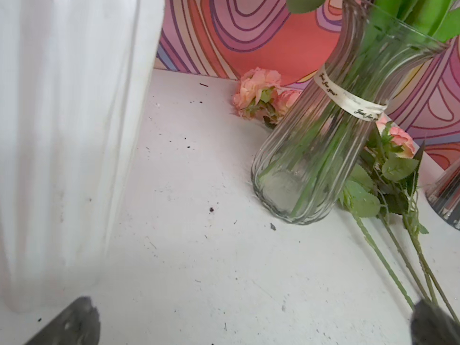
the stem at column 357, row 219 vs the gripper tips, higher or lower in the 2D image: higher
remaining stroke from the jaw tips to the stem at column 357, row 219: 23.4 centimeters
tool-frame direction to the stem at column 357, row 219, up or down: down
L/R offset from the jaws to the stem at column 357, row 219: right 13.1 centimeters
